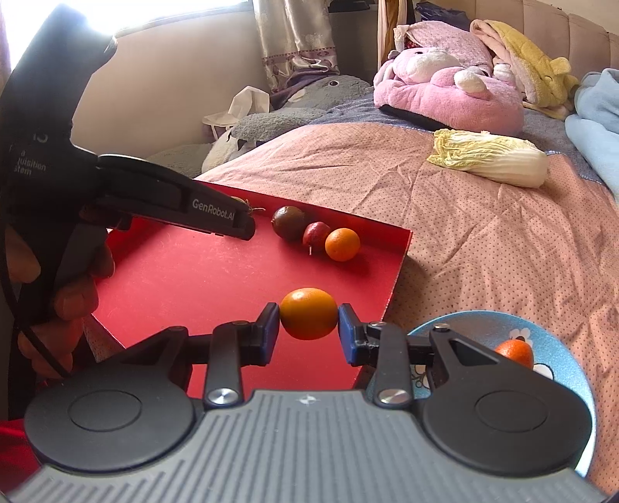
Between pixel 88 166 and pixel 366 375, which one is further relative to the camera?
pixel 366 375

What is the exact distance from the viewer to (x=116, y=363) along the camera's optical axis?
2.37 inches

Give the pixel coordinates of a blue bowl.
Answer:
(557, 348)

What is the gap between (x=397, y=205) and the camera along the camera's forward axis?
1.197ft

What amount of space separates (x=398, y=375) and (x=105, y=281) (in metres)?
0.349

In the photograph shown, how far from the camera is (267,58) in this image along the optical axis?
4.447 ft

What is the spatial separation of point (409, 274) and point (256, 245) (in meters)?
0.170

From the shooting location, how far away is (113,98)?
88.1 cm

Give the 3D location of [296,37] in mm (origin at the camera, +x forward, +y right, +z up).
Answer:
(1247, -62, 1081)

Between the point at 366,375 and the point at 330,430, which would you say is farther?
the point at 366,375

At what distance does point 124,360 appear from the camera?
0.209 ft

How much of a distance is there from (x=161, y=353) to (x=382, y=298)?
0.708 ft

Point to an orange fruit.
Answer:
(514, 352)

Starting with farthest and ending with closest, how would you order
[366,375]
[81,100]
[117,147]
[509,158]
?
[117,147] → [81,100] → [509,158] → [366,375]

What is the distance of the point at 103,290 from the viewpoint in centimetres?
27.6

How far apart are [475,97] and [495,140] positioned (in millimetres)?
137

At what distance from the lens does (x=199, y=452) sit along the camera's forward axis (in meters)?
0.038

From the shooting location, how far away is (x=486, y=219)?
32.3cm

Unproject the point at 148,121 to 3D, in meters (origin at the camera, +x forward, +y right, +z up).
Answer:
(1.055, -0.707, 0.535)
